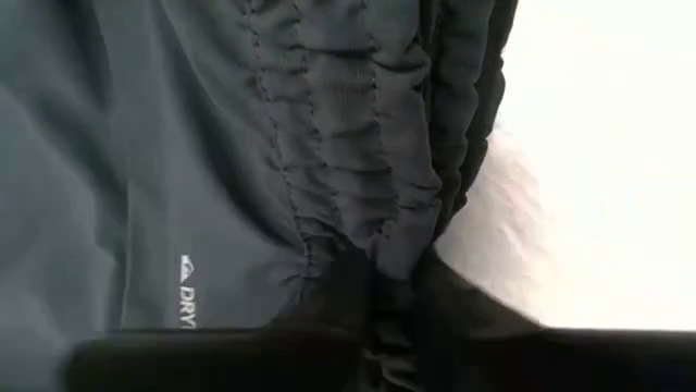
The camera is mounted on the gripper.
(1) I'm trying to figure out if the spot at pixel column 444, row 301 or the gathered waistband at column 380, row 245 is closer to the camera. Which?
Solution: the spot at pixel column 444, row 301
(2) How far is the spot at pixel column 340, row 310 from where the picture was taken? No need to be exact. Don't use digits.
Solution: sixty-four millimetres
(3) Is it the case that the spot at pixel column 396, row 333 is closer to the camera than the spot at pixel column 658, row 351? Answer yes or no.
Solution: no
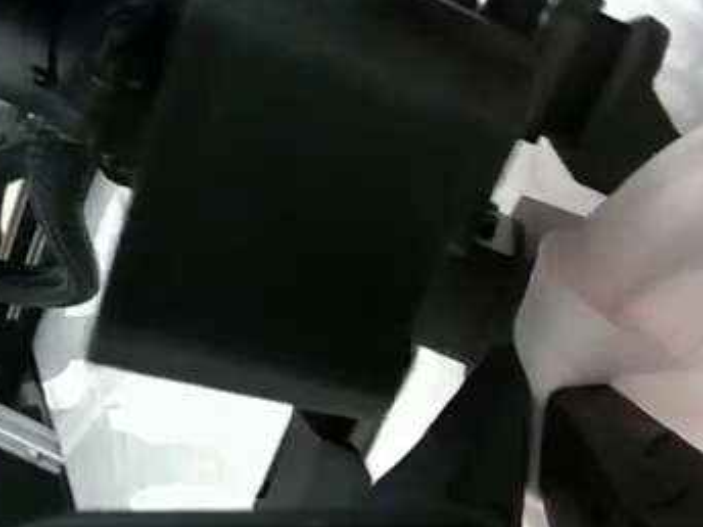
(4) I'm trying to figure out if the spot at pixel column 632, row 481 or the spot at pixel column 397, row 427 is closer to the camera. Which?
Solution: the spot at pixel column 632, row 481
(5) How far is the spot at pixel column 280, row 31 from where the picture was taken? No need to be exact. Don't use digits.
Solution: seventy-two millimetres
(6) Is it the case that the spot at pixel column 319, row 152 is closer to the camera than the spot at pixel column 493, row 358? Answer yes or no.
Solution: yes
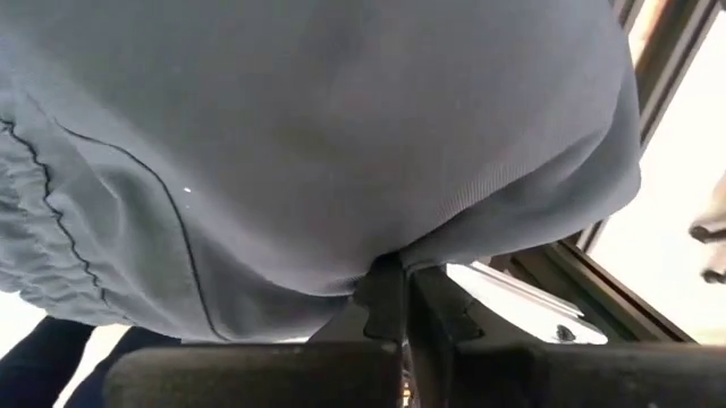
(7) I'm trying to figure out if the spot at pixel column 314, row 262 or the spot at pixel column 302, row 62 is closer to the camera. Which?
Solution: the spot at pixel column 302, row 62
(8) How far is the spot at pixel column 51, row 296 from where the picture was taken? No need to be exact. Don't use digits.
Solution: one hundred fifty-nine millimetres
